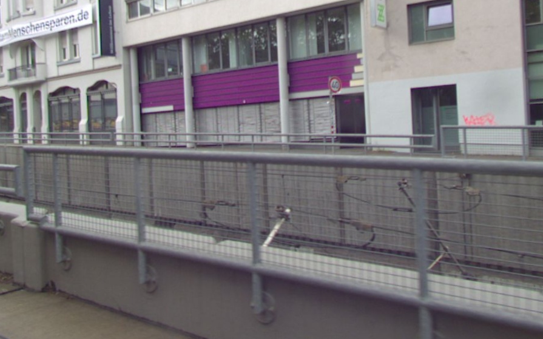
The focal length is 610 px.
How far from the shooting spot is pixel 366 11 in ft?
80.8

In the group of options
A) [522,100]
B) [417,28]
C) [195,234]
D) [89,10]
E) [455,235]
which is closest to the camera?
[455,235]

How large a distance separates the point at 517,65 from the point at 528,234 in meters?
12.9

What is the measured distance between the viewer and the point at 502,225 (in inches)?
417

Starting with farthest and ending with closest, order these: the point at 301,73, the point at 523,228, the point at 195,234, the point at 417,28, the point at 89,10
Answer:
the point at 89,10, the point at 301,73, the point at 417,28, the point at 195,234, the point at 523,228

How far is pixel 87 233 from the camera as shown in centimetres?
1832

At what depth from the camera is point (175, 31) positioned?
3160cm

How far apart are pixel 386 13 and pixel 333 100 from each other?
15.3ft

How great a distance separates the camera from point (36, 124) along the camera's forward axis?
134ft

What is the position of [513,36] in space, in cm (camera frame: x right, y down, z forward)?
(850, -456, 2152)

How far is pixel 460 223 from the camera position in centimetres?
1103

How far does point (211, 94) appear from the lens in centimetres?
3141

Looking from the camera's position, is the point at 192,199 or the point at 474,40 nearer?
the point at 192,199

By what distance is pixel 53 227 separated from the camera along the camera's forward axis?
63.2 feet

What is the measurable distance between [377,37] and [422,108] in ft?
10.8

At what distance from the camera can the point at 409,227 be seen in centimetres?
1161

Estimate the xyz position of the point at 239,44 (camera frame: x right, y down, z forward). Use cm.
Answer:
(-161, -623, 3060)

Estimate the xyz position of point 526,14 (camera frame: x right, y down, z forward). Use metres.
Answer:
(9.03, -5.35, 21.63)

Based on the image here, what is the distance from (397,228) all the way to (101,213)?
9.57 metres

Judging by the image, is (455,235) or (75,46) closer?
(455,235)

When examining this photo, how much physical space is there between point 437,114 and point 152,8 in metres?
17.0

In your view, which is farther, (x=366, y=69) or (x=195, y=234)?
(x=366, y=69)

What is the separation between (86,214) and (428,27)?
14421mm
